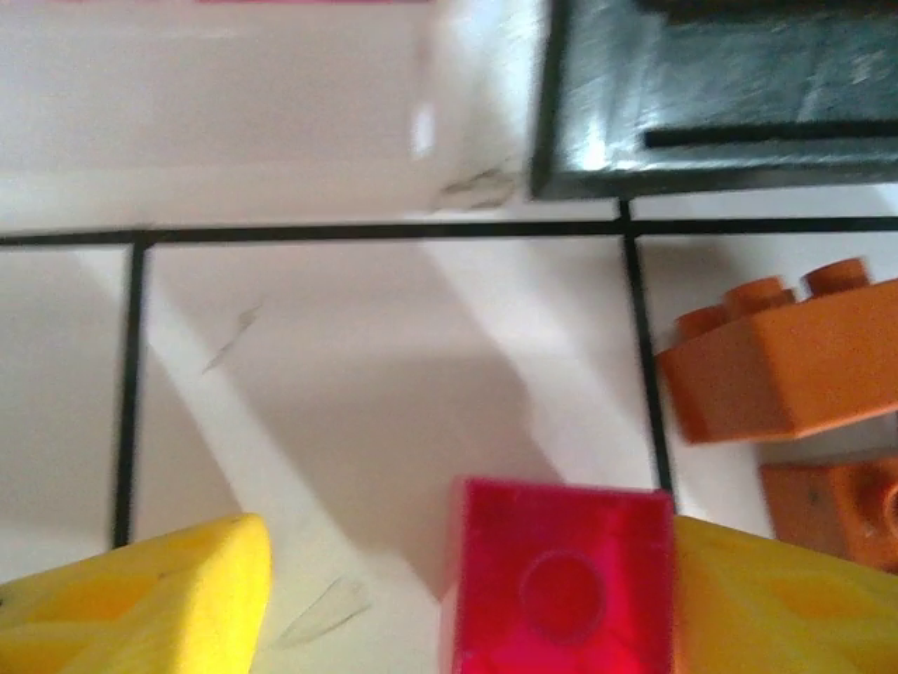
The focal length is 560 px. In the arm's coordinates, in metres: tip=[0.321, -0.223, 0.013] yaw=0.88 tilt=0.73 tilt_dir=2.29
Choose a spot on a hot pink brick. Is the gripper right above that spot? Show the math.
Hot pink brick: at (561, 583)
Where the gripper would land: (454, 542)
Gap right in the image ≈ 0.014 m
Gap up in the image ≈ -0.006 m
Image right, in the arm's axes = (cos(yaw), sin(yaw)) = (cos(0.88), sin(0.88)) = (0.637, 0.771)
Image up, in the arm's axes = (-sin(yaw), cos(yaw)) = (-0.771, 0.637)
Move = gap right × image right + gap up × image up = 0.014 × (0.637, 0.771) + (-0.006) × (-0.771, 0.637) = (0.014, 0.007) m
Target = tip + move = (0.321, -0.223) + (0.014, 0.007) = (0.335, -0.216) m
Length of the move = √(0.014² + 0.007²) = 0.016 m
Lined up (within 0.02 m)? 0.016 < 0.02, so yes
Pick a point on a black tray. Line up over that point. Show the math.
Black tray: at (702, 86)
Where the gripper would land: (454, 542)
Gap right in the image ≈ 0.033 m
Gap up in the image ≈ 0.066 m
Image right, in the arm's axes = (cos(yaw), sin(yaw)) = (cos(0.88), sin(0.88)) = (0.637, 0.771)
Image up, in the arm's axes = (-sin(yaw), cos(yaw)) = (-0.771, 0.637)
Move = gap right × image right + gap up × image up = 0.033 × (0.637, 0.771) + 0.066 × (-0.771, 0.637) = (-0.030, 0.067) m
Target = tip + move = (0.321, -0.223) + (-0.030, 0.067) = (0.291, -0.156) m
Length of the move = √((-0.030)² + 0.067²) = 0.073 m
Already lined up (within 0.02 m)? 0.073 ≥ 0.02, so no
